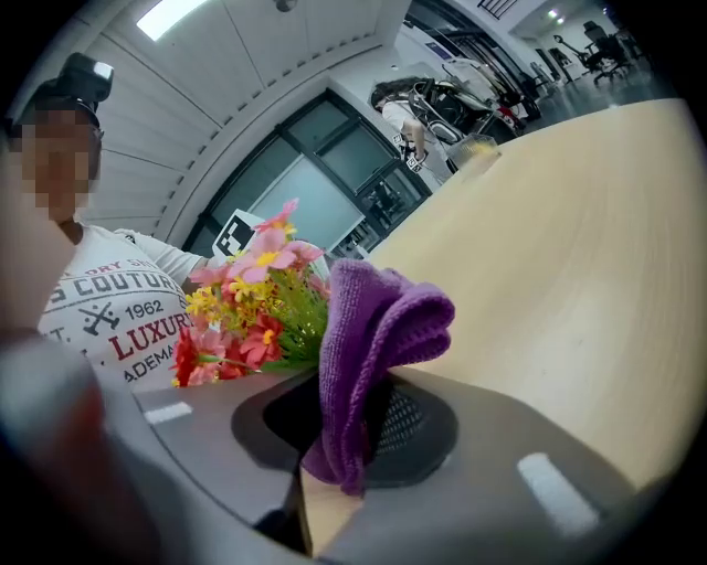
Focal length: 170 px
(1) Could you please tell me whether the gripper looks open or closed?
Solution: Closed or nearly closed
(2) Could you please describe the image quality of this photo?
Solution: The view is a tilted, distorted fisheye with dark corners, and the closest objects at the left edge are blurry.
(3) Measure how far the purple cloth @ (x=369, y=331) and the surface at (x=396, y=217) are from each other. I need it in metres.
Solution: 2.60 metres
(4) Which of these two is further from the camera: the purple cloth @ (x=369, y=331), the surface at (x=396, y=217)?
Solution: The surface at (x=396, y=217)
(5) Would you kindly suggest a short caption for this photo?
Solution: Purple cloth held beside colourful flowers
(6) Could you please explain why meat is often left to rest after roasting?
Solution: Resting helps the meat keep more of its juices when it is sliced.
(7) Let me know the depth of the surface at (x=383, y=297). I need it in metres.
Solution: 0.07 metres
